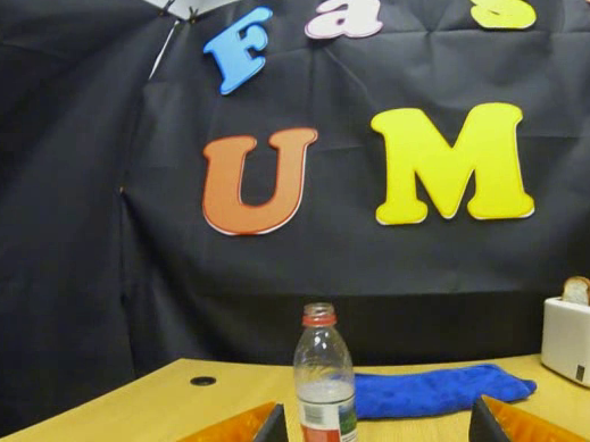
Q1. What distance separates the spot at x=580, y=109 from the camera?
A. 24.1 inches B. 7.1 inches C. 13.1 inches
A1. A

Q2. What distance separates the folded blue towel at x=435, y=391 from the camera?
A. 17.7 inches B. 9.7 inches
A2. A

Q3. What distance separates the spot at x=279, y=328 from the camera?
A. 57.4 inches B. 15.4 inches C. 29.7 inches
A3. C

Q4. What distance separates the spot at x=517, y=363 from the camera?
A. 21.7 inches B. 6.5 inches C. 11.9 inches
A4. A

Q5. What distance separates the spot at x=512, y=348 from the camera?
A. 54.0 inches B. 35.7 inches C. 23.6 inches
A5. C

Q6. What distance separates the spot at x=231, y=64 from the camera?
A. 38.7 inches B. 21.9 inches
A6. A

